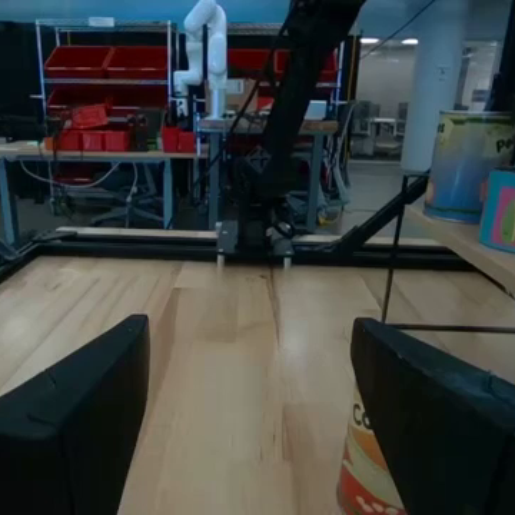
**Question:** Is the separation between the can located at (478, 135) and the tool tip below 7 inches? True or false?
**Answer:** false

